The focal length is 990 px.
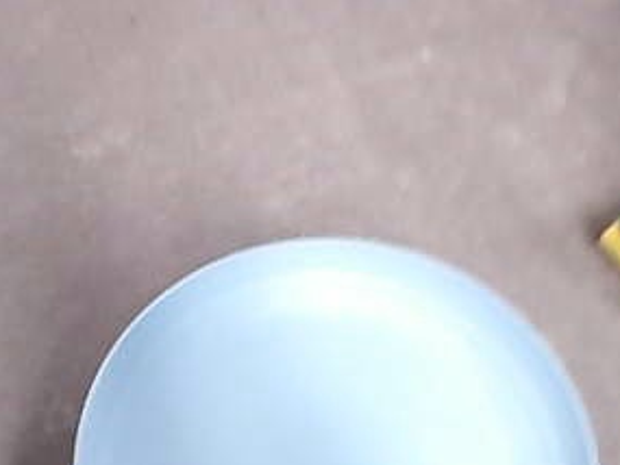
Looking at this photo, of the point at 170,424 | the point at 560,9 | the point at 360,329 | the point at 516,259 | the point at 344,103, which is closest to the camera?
the point at 170,424

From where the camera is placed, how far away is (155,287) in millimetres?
442

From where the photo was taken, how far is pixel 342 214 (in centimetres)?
47.3

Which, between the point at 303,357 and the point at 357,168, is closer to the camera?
the point at 303,357

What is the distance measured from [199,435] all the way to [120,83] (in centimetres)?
20.1

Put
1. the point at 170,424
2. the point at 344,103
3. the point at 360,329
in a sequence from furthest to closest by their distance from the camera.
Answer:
1. the point at 344,103
2. the point at 360,329
3. the point at 170,424

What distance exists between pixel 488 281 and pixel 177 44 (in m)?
0.21

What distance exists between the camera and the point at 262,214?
470 mm

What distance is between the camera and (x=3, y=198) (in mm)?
465

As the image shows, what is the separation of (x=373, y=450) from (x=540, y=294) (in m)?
0.11

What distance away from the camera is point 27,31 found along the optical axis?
1.730 feet

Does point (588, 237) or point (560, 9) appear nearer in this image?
point (588, 237)

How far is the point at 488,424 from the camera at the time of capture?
406 mm

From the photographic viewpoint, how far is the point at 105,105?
1.647ft

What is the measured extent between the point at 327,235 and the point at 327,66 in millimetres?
108

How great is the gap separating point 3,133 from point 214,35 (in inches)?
4.84

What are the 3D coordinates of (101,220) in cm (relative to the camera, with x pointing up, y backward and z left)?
(0.6, -46.1, 9.7)

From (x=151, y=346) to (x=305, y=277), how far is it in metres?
0.07

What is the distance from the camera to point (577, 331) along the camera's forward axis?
442 mm

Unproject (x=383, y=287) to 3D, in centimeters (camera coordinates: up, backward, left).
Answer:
(-2.5, -43.5, -3.3)

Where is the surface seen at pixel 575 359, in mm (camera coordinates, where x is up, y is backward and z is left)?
(-56, -434, -117)

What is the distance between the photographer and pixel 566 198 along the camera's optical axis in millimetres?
487

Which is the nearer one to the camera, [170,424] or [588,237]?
[170,424]
